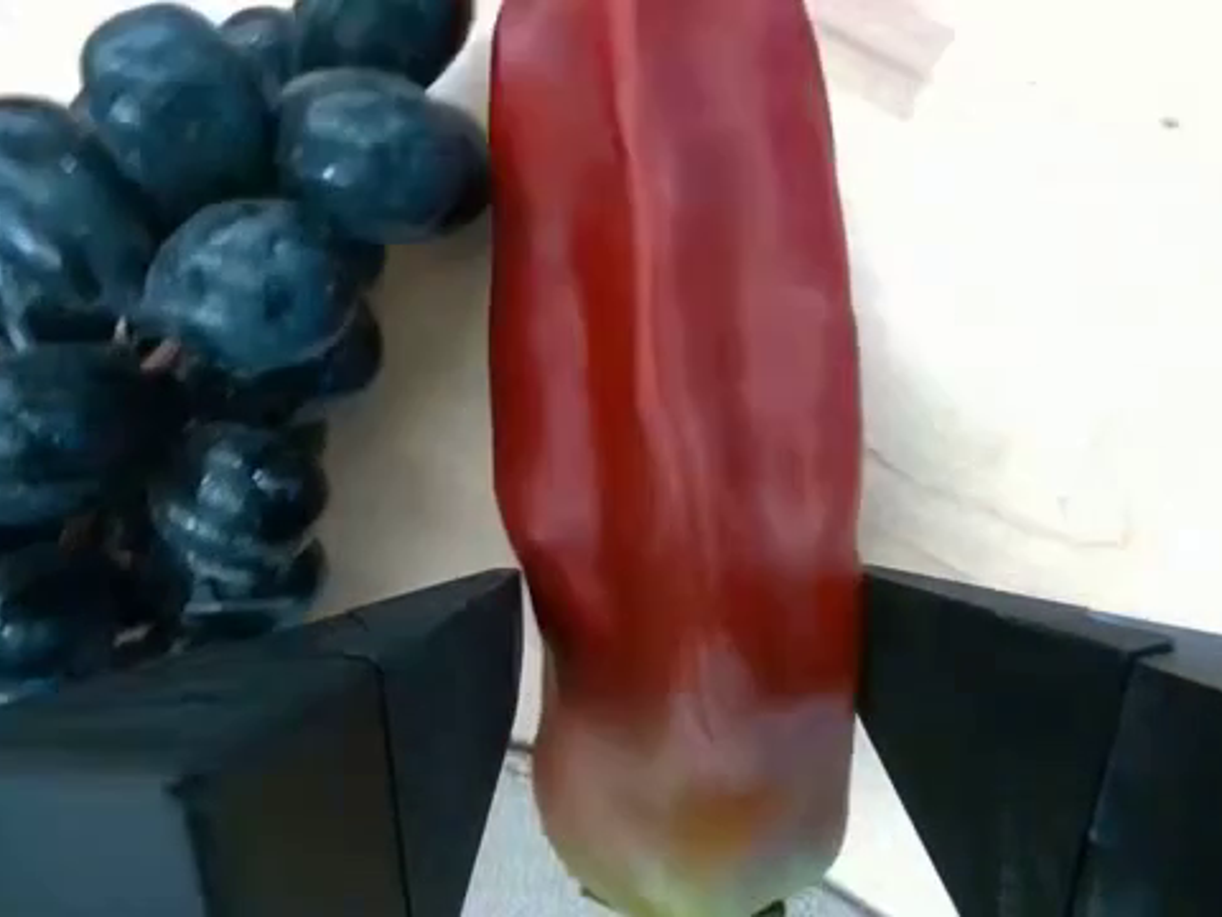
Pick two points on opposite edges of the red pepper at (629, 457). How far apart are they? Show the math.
Physical size: about 4.3 cm
Endpoints: (495, 459), (859, 456)
Apparent size = sqrt((859 - 495)^2 + (459 - 456)^2) = 364 px
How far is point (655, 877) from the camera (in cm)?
9.8
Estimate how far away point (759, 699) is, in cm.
9.3
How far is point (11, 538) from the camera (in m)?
0.104
